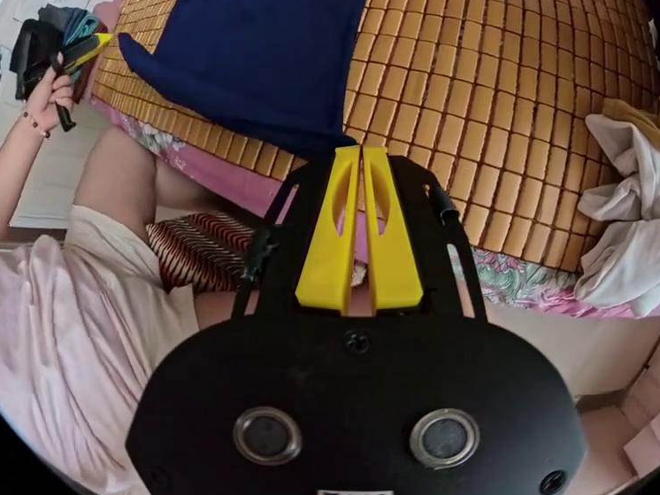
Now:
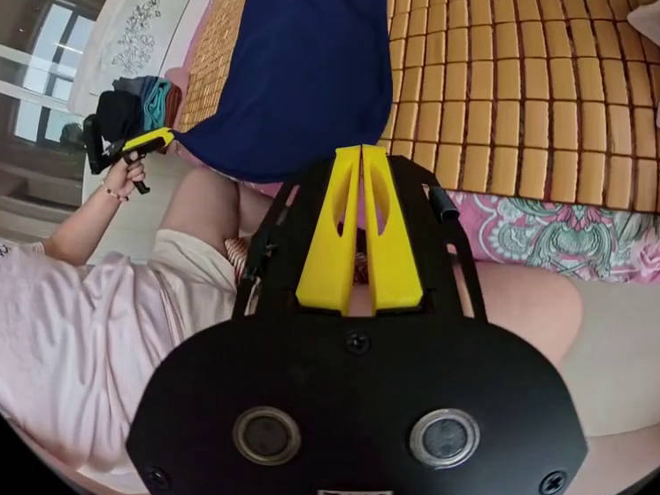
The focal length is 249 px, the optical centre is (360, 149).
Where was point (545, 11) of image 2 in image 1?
[521, 88]
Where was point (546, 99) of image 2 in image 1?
[499, 167]
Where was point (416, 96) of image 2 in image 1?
[386, 131]
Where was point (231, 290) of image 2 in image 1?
[159, 283]
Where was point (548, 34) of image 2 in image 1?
[517, 109]
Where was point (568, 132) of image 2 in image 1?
[509, 198]
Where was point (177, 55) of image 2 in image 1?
out of view
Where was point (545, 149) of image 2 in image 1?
[487, 208]
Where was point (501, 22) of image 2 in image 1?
[481, 84]
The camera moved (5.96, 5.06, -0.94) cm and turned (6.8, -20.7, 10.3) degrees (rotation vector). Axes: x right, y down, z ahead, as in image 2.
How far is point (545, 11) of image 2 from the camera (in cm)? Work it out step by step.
In image 1: (521, 88)
Lens distortion: too large to triangulate
Depth by eye ≈ 17.7 cm
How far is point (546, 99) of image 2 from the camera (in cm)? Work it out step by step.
In image 1: (499, 167)
Lens distortion: too large to triangulate
Depth by eye ≈ 17.2 cm
